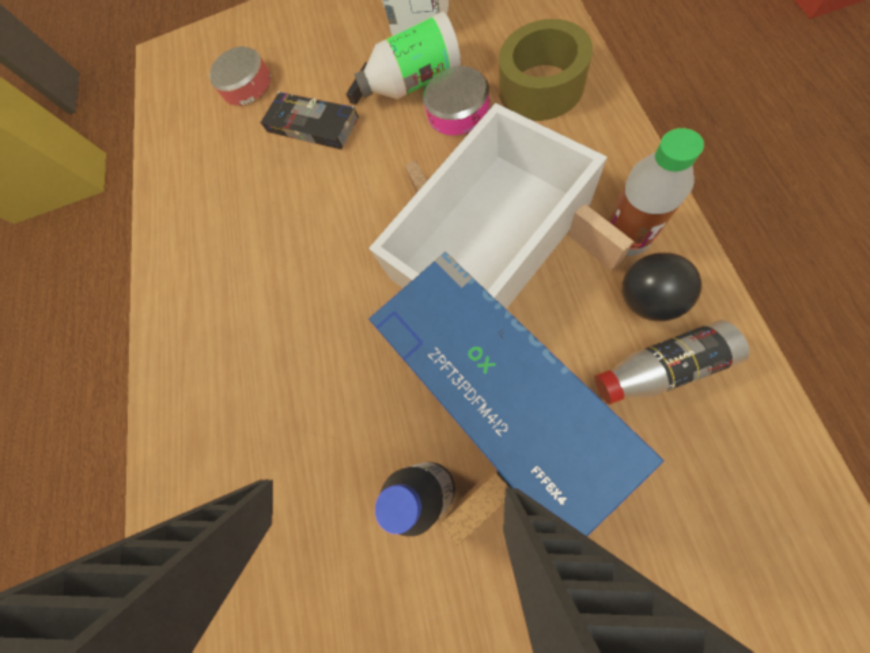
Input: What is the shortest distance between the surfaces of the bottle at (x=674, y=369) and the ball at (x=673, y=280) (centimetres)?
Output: 1.5
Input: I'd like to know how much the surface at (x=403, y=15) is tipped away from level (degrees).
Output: 90
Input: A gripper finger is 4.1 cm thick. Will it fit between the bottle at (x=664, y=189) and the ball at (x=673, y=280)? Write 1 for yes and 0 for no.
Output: 0
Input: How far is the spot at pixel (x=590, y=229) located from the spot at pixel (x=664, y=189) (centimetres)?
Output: 8.0
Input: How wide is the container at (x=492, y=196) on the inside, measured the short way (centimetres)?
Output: 11.7
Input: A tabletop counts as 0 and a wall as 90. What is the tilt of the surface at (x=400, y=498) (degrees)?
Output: 0
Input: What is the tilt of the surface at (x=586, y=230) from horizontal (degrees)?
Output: 89
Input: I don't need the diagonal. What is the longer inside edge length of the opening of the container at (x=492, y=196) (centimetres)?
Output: 19.4
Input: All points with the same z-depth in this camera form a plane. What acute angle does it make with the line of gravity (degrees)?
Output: 70
